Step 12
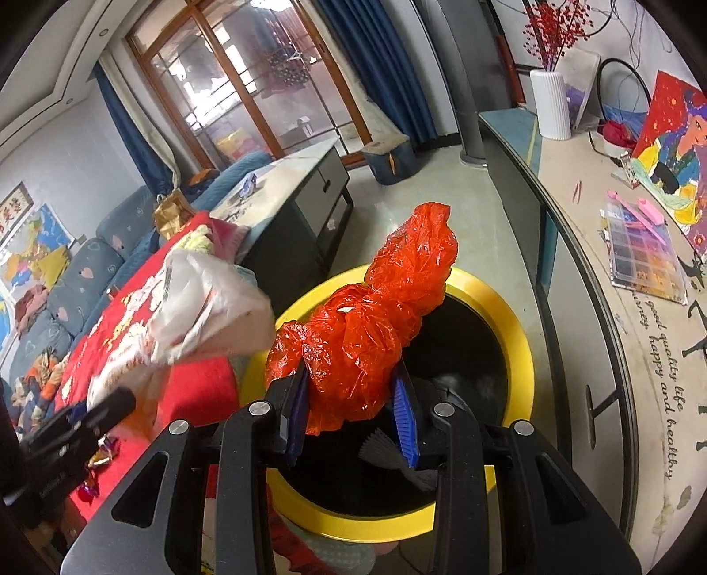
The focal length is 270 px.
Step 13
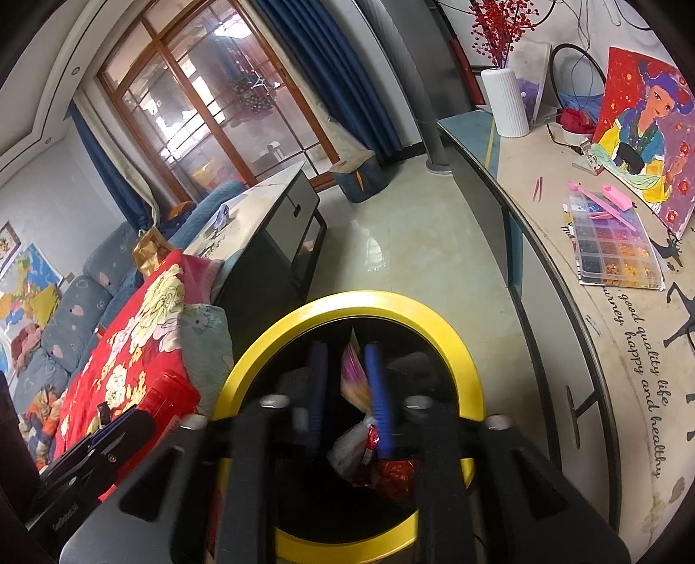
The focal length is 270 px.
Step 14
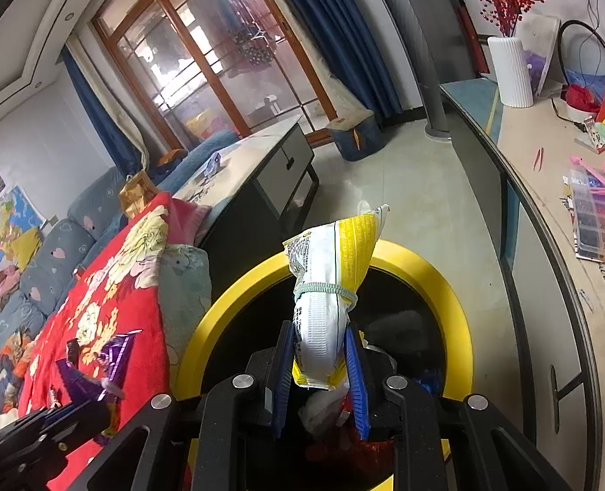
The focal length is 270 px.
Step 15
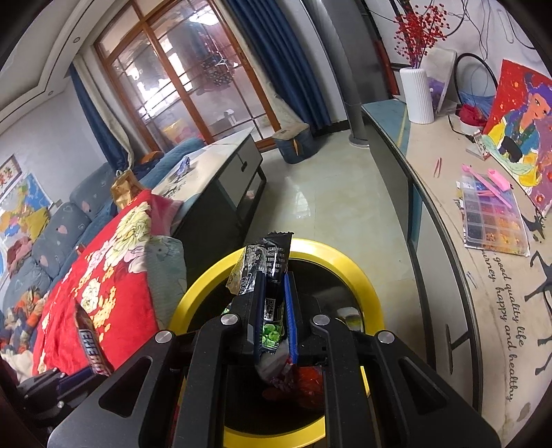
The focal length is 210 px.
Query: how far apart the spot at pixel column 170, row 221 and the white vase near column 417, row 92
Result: About 37.7 inches.
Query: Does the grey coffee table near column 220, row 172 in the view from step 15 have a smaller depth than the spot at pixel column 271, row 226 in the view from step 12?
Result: No.
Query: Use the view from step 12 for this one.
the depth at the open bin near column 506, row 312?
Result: About 7.8 inches.
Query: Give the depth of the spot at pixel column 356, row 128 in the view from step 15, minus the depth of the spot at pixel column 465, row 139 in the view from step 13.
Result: 29.8 inches.
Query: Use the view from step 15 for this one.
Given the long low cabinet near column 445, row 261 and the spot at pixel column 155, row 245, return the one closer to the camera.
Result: The long low cabinet near column 445, row 261.
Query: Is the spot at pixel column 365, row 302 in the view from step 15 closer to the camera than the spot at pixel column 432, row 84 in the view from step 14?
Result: Yes.
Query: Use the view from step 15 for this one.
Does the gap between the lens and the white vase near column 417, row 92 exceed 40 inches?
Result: No.
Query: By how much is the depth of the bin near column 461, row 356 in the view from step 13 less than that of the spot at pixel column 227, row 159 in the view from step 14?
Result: 44.2 inches.
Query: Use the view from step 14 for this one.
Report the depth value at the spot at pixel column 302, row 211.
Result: About 52.8 inches.
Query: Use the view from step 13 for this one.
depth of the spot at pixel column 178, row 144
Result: About 77.7 inches.
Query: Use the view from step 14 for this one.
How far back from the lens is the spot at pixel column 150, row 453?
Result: About 1.7 inches.
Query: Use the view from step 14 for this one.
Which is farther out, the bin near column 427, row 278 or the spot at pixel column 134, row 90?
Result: The spot at pixel column 134, row 90.
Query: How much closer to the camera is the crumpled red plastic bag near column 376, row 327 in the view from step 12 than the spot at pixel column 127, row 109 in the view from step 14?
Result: 77.8 inches.
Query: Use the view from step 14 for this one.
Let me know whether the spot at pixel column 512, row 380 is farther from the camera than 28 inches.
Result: No.
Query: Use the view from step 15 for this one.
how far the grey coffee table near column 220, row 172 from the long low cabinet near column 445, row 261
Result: About 38.7 inches.
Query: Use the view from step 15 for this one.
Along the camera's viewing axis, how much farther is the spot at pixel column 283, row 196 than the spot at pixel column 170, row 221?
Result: About 26.0 inches.
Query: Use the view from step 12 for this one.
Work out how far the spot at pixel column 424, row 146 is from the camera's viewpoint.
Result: About 66.3 inches.
